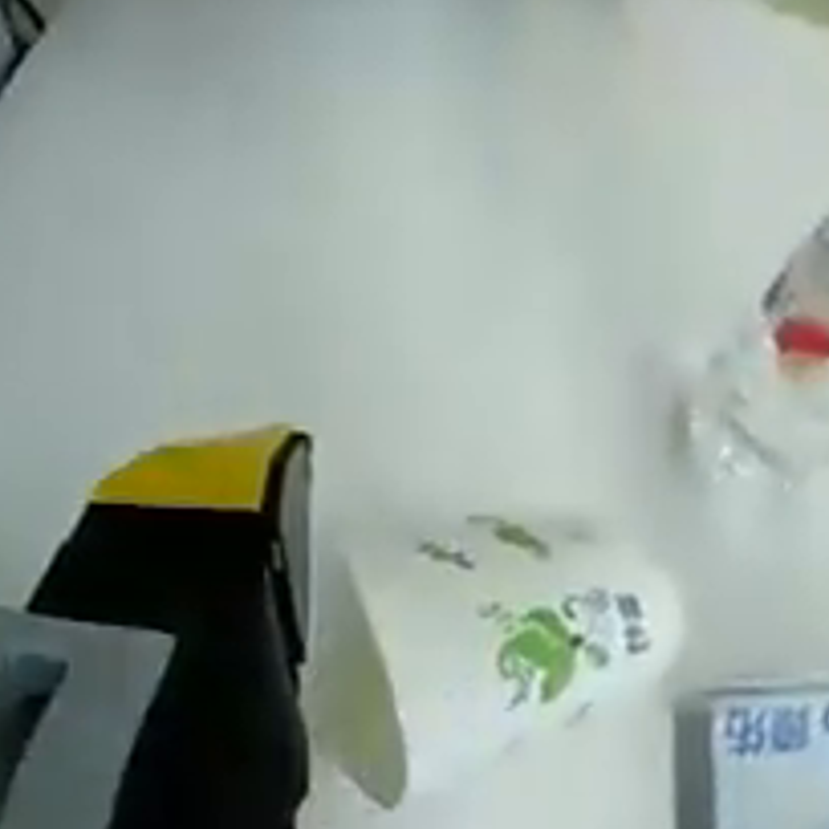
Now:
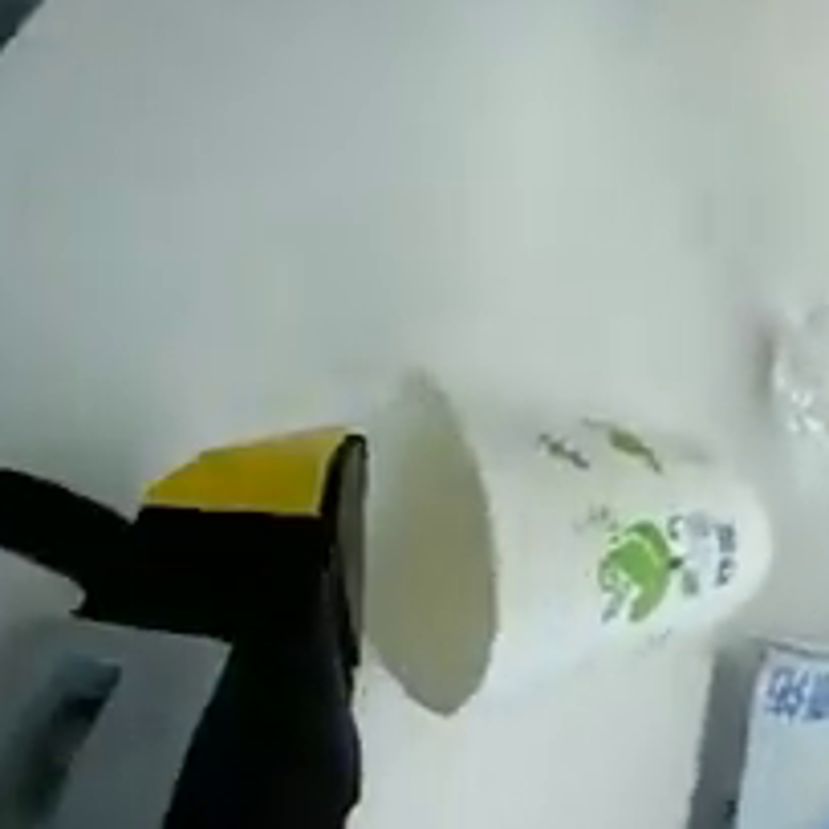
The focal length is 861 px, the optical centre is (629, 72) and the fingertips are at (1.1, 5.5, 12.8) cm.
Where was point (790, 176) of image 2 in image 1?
[678, 224]
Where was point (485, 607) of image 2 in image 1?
[391, 714]
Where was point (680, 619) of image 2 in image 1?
[598, 691]
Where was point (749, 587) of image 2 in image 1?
[669, 649]
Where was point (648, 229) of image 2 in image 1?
[535, 310]
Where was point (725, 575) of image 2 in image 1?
[636, 642]
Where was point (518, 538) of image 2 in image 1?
[407, 647]
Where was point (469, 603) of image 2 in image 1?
[378, 709]
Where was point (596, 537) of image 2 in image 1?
[490, 631]
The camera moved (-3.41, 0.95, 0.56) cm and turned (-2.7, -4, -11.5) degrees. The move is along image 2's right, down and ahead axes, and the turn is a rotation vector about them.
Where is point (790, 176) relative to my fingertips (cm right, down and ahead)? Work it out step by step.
Match in image 1: (678, 224)
Lens distortion: small
With the camera's turn undone = (678, 224) rotated by (2.7, 4, 11.5) degrees = (710, 196)
Shift in x = 710 - 790 = -80 px
Pixels from centre = 710 - 629 = 81 px
Depth = (focal length × move right - pixels from centre × move ahead) / shift = (861 × (-3.41) - 81 × 0.56) / (-80) = (-2936.01 - 45.36) / (-80) = -2981.37 / (-80) = 37.3 cm
Right of the camera = (x - centre x) × depth / focal length = (790 - 629) × 37.3 / 861 = 7.0 cm
Down from the camera = (y - centre y) × depth / focal length = (176 - 72) × 37.3 / 861 = 4.5 cm
From the fingertips = (right, down, depth) - fingertips = (7.0, 4.5, 37.3) - (1.1, 5.5, 12.8) = (5.9, -1.0, 24.5) cm
Is that point where the fingertips would close? no
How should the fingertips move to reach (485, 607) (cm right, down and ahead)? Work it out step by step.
Match in image 1: (391, 714)
Lens distortion: too large to triangulate
Depth by eye ≈ 13.3 cm
Right of the camera ≈ -2.6 cm
Down from the camera ≈ 9.7 cm
From the fingertips = (right, down, depth) - fingertips = (-2.6, 9.7, 13.3) - (1.1, 5.5, 12.8) = (-3.7, 4.2, 0.5) cm
Is that point where the fingertips would close? no
